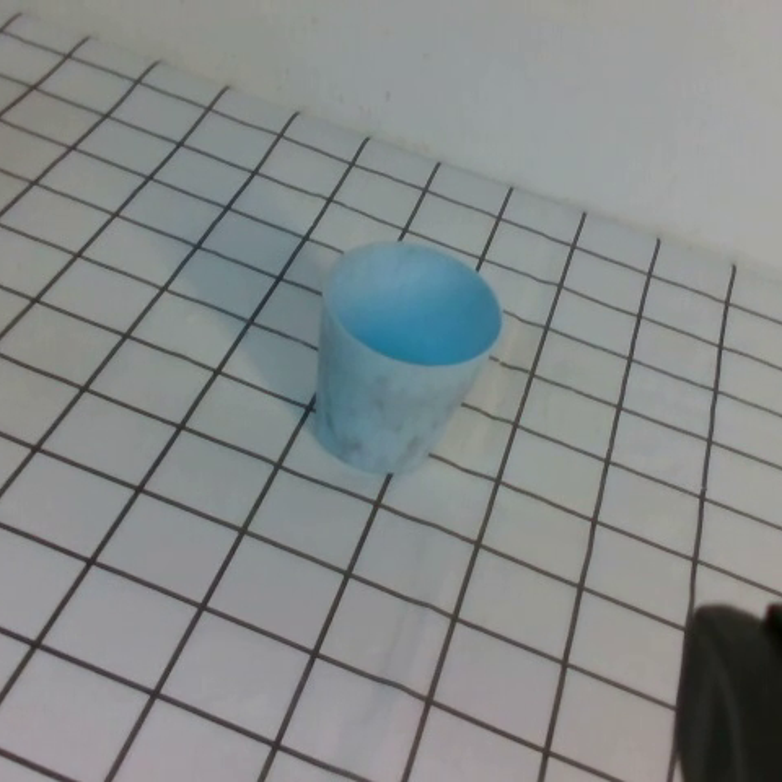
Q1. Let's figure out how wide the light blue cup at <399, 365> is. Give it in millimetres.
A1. 67 millimetres

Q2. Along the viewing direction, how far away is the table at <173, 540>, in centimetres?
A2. 41.2 centimetres

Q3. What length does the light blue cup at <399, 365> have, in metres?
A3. 0.105 metres

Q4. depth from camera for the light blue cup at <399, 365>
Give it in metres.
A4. 0.386 metres

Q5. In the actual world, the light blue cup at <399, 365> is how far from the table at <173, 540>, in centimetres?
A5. 12.1 centimetres

